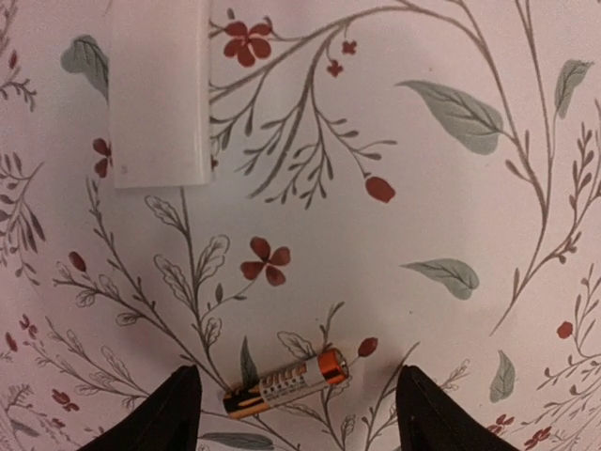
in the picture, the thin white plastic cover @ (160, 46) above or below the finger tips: above
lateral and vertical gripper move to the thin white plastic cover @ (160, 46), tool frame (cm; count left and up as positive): 3.7, 9.9
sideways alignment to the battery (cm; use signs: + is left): 0.1
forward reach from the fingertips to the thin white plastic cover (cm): 2.1
